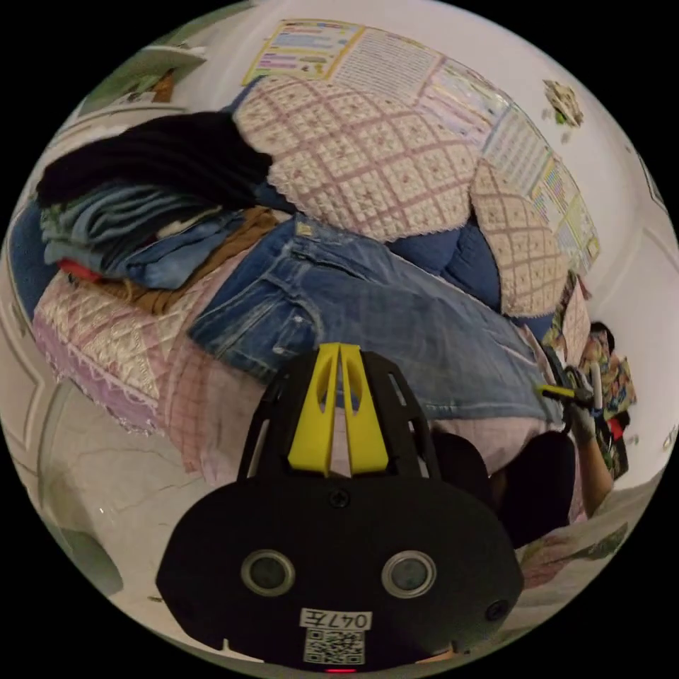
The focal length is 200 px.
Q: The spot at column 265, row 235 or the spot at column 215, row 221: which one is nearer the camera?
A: The spot at column 215, row 221 is closer.
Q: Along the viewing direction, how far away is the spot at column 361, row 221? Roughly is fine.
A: The depth is 0.69 m.
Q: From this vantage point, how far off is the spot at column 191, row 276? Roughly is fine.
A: It's about 0.31 m away.
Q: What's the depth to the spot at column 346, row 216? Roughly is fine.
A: Looks like 0.68 m.
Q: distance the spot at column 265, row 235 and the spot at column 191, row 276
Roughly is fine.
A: Looks like 0.26 m.
